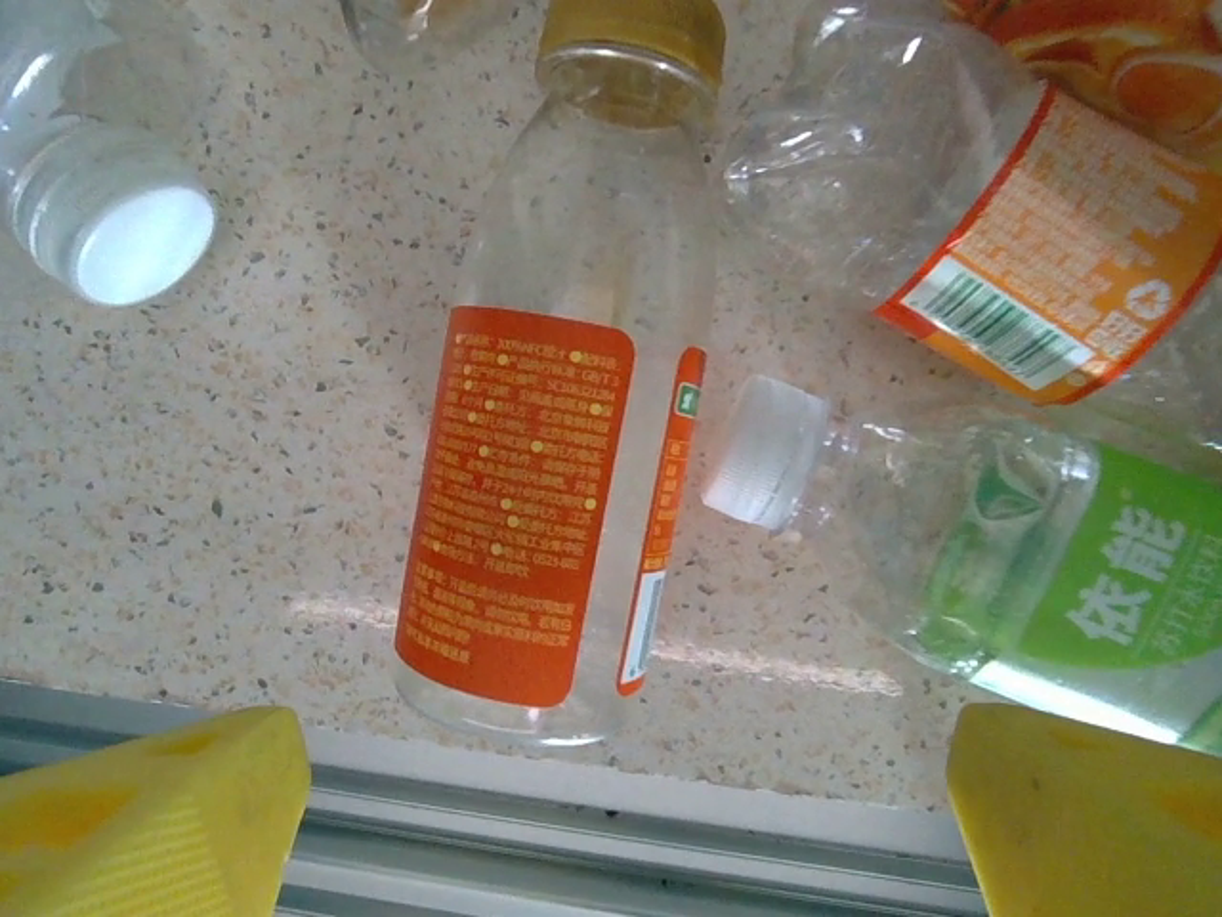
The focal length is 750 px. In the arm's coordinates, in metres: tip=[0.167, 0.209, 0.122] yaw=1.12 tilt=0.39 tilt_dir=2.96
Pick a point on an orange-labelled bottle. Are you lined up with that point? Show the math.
Orange-labelled bottle: at (554, 478)
Spot straight below the gripper: (655, 610)
Gap right in the picture ≈ -0.019 m
Gap up in the picture ≈ 0.028 m
Picture right, in the arm's axes = (cos(yaw), sin(yaw)) = (cos(1.12), sin(1.12)) = (0.436, 0.900)
Picture up, in the arm's axes = (-sin(yaw), cos(yaw)) = (-0.900, 0.436)
Move = gap right × picture right + gap up × picture up = -0.019 × (0.436, 0.900) + 0.028 × (-0.900, 0.436) = (-0.033, -0.005) m
Goal = tip + move = (0.167, 0.209) + (-0.033, -0.005) = (0.134, 0.204) m
Distance to move = √((-0.033)² + (-0.005)²) = 0.033 m
Lined up (within 0.02 m)? 0.033 ≥ 0.02, so no
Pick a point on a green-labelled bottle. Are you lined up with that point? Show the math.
Green-labelled bottle: at (1070, 574)
Spot straight below the gripper: (655, 610)
Gap right in the picture ≈ 0.078 m
Gap up in the picture ≈ 0.009 m
Picture right, in the arm's axes = (cos(yaw), sin(yaw)) = (cos(1.12), sin(1.12)) = (0.436, 0.900)
Picture up, in the arm's axes = (-sin(yaw), cos(yaw)) = (-0.900, 0.436)
Move = gap right × picture right + gap up × picture up = 0.078 × (0.436, 0.900) + 0.009 × (-0.900, 0.436) = (0.026, 0.074) m
Goal = tip + move = (0.167, 0.209) + (0.026, 0.074) = (0.193, 0.283) m
Distance to move = √(0.026² + 0.074²) = 0.078 m
Lined up (within 0.02 m)? 0.078 ≥ 0.02, so no
